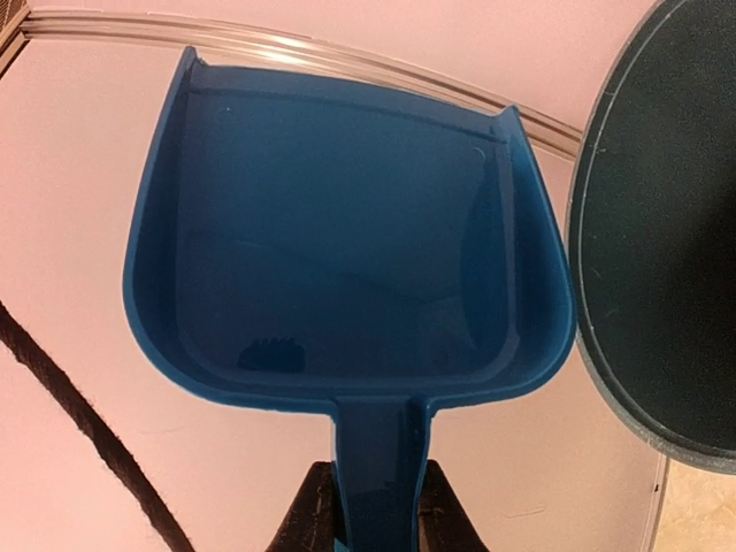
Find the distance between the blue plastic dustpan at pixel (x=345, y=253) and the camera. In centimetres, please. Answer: about 11.5 centimetres
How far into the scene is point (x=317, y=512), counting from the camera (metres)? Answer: about 0.071 metres
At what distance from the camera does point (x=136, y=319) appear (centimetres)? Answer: about 7.3 centimetres
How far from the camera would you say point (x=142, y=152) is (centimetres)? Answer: about 37.3 centimetres
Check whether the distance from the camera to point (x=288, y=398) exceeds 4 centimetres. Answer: yes
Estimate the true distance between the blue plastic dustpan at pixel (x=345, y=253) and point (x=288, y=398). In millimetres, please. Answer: about 50 millimetres
